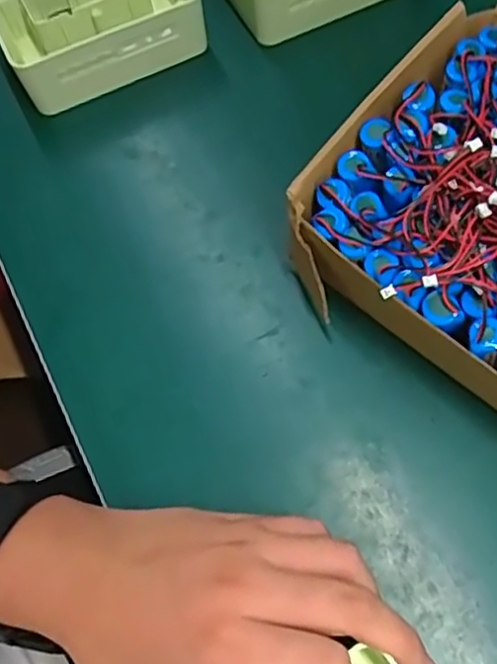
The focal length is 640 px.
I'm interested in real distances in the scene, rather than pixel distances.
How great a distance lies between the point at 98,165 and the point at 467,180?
10.55 inches

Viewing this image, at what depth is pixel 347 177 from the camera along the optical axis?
0.361 meters

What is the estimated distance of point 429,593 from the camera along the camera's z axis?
0.332 meters

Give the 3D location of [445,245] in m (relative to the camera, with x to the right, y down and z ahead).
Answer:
(0.103, -0.045, 0.329)

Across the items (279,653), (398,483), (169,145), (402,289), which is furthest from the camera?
(169,145)

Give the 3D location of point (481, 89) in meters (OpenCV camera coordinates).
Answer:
(0.135, -0.140, 0.361)

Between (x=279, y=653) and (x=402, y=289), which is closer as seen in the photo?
(x=279, y=653)

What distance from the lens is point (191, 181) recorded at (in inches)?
17.68

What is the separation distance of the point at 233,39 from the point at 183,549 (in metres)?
0.392

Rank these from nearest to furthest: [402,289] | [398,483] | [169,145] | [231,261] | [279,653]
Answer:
[279,653]
[402,289]
[398,483]
[231,261]
[169,145]

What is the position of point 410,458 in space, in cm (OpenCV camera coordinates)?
(9.3, 7.3, 36.2)

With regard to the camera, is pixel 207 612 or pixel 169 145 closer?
pixel 207 612

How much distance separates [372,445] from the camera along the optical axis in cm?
36.6

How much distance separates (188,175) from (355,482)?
23.9cm

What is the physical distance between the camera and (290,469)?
0.363 metres

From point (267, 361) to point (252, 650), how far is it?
17.1cm

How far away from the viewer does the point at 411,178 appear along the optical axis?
0.347 m

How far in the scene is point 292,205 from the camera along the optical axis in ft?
1.150

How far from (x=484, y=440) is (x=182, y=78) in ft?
1.148

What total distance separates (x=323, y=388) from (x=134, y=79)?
281 mm

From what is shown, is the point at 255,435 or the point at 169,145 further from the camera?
the point at 169,145

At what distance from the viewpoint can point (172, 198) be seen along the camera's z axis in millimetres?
441

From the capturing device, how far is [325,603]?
0.275 m
